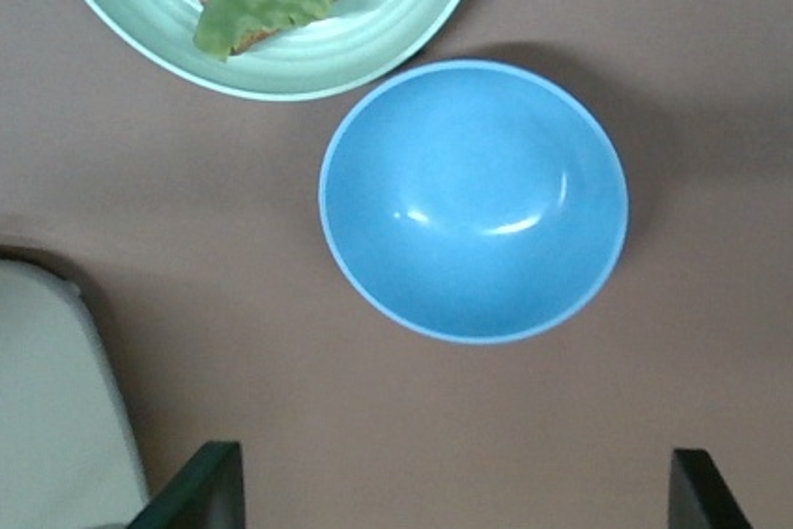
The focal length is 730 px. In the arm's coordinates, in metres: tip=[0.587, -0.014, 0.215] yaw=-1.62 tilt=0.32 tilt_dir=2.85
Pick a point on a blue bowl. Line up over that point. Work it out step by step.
Blue bowl: at (474, 185)
Where the gripper would land: (512, 179)
Offset right in the image: about -0.019 m
Offset up in the image: about -0.004 m
Image right, in the arm's axes = (cos(yaw), sin(yaw)) = (cos(-1.62), sin(-1.62)) = (-0.049, -0.999)
Image up, in the arm's axes = (-sin(yaw), cos(yaw)) = (0.999, -0.049)
Move = offset right * image right + offset up * image up = -0.019 * (-0.049, -0.999) + (-0.004) * (0.999, -0.049) = (-0.003, 0.019) m
Target = tip + move = (0.587, -0.014) + (-0.003, 0.019) = (0.584, 0.005) m
Distance to move = sqrt((-0.003)^2 + 0.019^2) = 0.019 m
Already lined up (within 0.02 m)? 0.019 < 0.02, so yes
